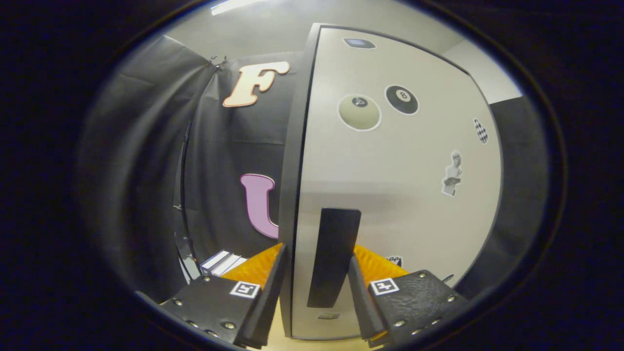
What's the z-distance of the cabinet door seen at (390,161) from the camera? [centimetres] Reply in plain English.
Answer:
Relative to the camera, the cabinet door seen at (390,161) sits at a depth of 14.7 centimetres.
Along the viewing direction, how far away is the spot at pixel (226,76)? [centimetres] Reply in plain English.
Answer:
The z-distance from the camera to the spot at pixel (226,76) is 54.3 centimetres.
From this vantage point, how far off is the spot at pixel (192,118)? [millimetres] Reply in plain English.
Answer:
The distance between the lens and the spot at pixel (192,118) is 528 millimetres.
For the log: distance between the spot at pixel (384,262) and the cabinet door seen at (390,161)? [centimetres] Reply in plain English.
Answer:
Straight-line distance, the spot at pixel (384,262) to the cabinet door seen at (390,161): 10.8 centimetres.
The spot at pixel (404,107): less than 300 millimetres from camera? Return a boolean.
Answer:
true
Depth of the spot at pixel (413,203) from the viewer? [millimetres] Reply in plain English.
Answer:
The depth of the spot at pixel (413,203) is 147 millimetres.
